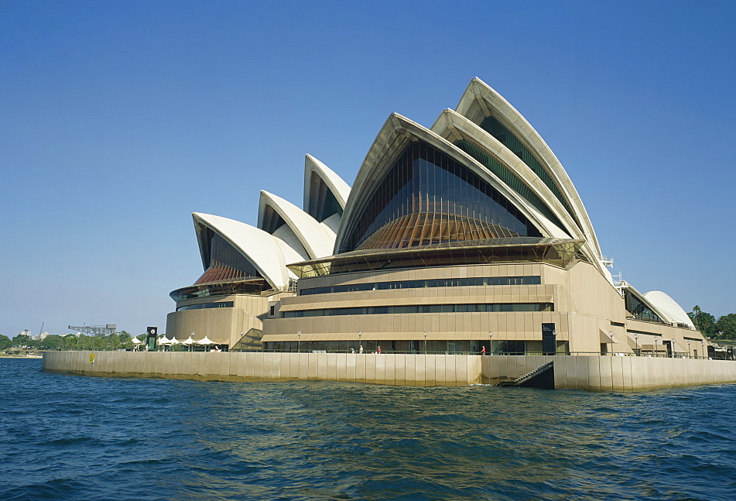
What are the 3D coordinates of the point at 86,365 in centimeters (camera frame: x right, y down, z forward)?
(-2627, 1075, 5322)

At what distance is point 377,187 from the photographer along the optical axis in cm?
6307

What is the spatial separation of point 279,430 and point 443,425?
632 cm

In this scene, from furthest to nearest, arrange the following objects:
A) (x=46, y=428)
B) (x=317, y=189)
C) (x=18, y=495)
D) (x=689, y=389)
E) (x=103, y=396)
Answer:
(x=317, y=189)
(x=689, y=389)
(x=103, y=396)
(x=46, y=428)
(x=18, y=495)

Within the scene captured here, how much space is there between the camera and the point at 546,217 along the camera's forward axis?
55439 millimetres

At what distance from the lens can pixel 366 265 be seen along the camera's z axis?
53.7 m

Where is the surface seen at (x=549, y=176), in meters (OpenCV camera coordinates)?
(18.09, -7.39, 57.07)

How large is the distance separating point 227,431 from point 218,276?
5181 centimetres

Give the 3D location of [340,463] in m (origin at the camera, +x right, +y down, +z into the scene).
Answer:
(-0.78, 6.12, 16.47)

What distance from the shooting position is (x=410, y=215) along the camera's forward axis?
57374mm

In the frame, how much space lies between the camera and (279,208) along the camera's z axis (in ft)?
242

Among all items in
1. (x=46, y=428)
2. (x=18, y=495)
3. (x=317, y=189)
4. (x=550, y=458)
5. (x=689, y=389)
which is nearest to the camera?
(x=18, y=495)

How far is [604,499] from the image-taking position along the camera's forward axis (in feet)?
44.0

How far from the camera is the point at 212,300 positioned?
68.6 metres

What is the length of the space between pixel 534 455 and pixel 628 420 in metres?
9.84

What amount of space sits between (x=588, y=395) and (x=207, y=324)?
44851 mm

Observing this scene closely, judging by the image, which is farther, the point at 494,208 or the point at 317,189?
the point at 317,189

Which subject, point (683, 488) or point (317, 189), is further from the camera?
point (317, 189)

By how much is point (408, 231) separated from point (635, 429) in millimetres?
33512

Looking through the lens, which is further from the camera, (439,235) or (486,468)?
(439,235)

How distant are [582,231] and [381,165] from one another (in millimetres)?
21773

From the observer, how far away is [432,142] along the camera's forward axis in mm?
56040

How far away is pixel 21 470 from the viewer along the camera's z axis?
16509 millimetres
